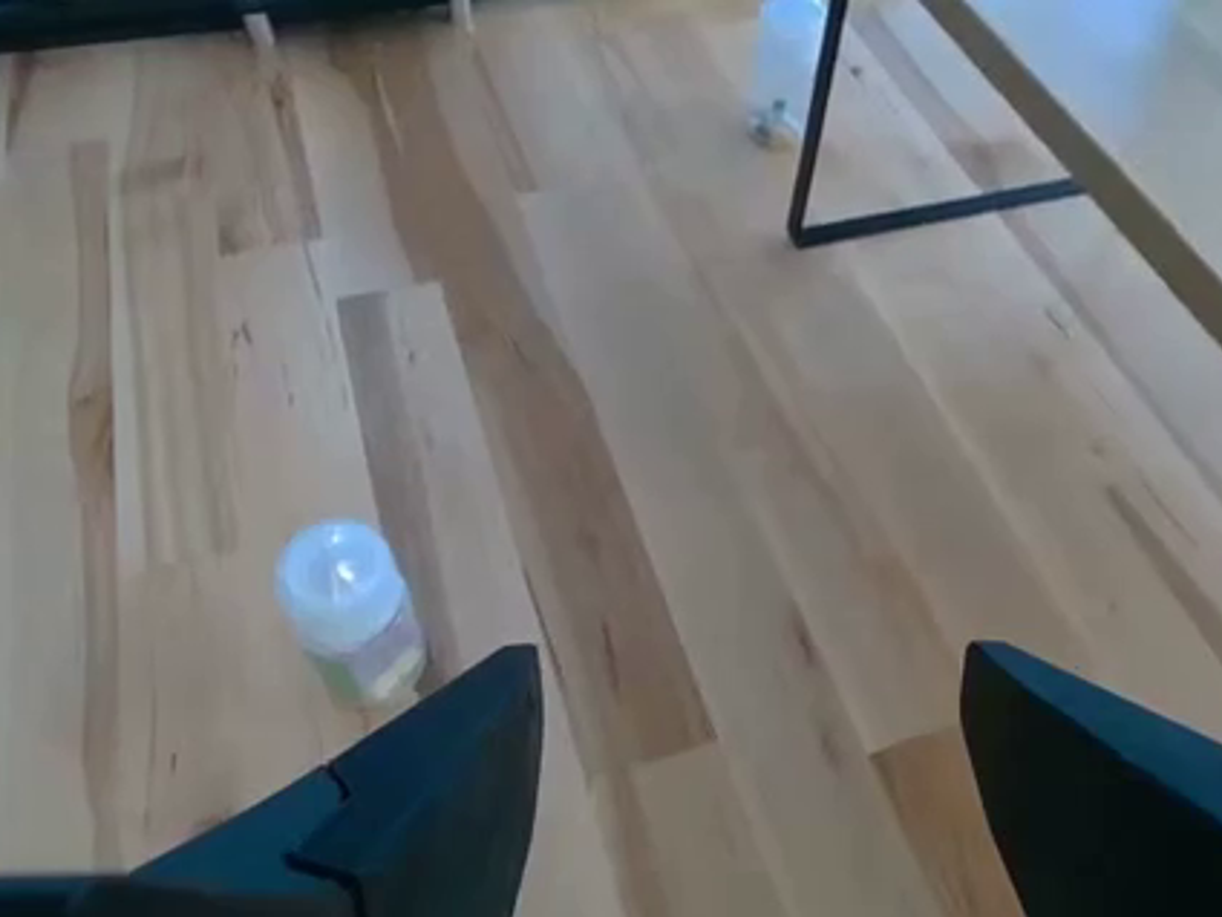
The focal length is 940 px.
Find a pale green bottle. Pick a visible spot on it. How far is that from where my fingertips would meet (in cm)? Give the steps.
Where the fingertips would meet: pixel (766, 680), depth ~ 10.9 cm
Pale green bottle: pixel (353, 612), depth ~ 25.4 cm
Ahead = object depth - fingertip depth = 25.4 - 10.9 = 14.5 cm
Right of the fingertips ~ -9.9 cm
Down from the fingertips ~ 0.7 cm
Straight-line distance = sqrt(ahead**2 + right**2 + down**2) = sqrt(14.5**2 + (-9.9)**2 + 0.7**2) = 17.6 cm
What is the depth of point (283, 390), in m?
0.368
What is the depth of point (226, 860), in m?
0.060
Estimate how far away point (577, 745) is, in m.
0.296
